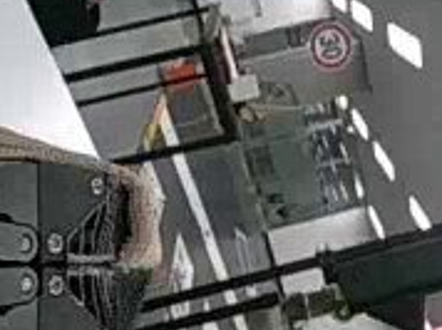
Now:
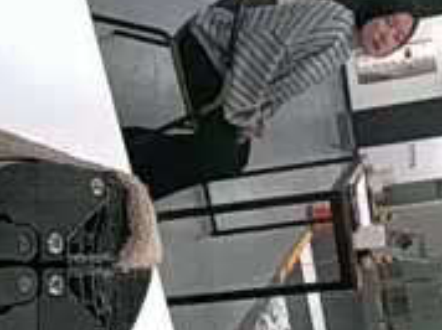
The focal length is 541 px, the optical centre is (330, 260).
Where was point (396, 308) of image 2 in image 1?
[261, 168]
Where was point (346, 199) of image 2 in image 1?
[216, 51]
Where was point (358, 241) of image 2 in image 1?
[234, 93]
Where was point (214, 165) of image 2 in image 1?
[63, 26]
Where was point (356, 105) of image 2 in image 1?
out of view
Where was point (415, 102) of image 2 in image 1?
out of view
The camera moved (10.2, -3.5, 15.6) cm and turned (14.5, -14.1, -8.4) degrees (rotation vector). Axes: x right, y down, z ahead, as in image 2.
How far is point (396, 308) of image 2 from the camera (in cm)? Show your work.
Match in image 1: (261, 168)
Lens distortion: small
Corrected for the turn = (261, 168) rotated by (-14.5, 14.1, 8.4) degrees = (399, 307)
Shift in x = 399 − 396 = 3 px, too small to triangulate
Depth by eye ≈ 1043.6 cm
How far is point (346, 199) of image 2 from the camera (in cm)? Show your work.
Match in image 1: (216, 51)
Lens distortion: small
Corrected for the turn = (216, 51) rotated by (-14.5, 14.1, 8.4) degrees = (373, 196)
Shift in x = 373 − 346 = 27 px
Pixels from centre = 373 − 330 = 43 px
Depth = (focal length × move right − pixels from centre × move ahead) / shift = (541 × 10.2 − 43 × 15.6) / 27 = (5518.2 − 670.8) / 27 = 4847.4 / 27 = 179.5 cm
